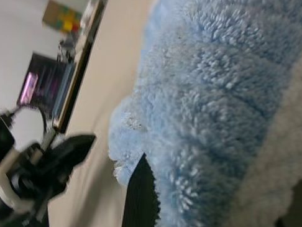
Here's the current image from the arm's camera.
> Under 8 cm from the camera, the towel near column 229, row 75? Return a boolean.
true
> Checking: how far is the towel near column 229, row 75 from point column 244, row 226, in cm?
Straight line: 3 cm.
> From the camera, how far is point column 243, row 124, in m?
0.05 m, roughly.
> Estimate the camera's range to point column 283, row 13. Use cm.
It's roughly 6 cm from the lens.
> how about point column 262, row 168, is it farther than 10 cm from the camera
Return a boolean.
false
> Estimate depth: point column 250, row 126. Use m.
Roughly 0.05 m.
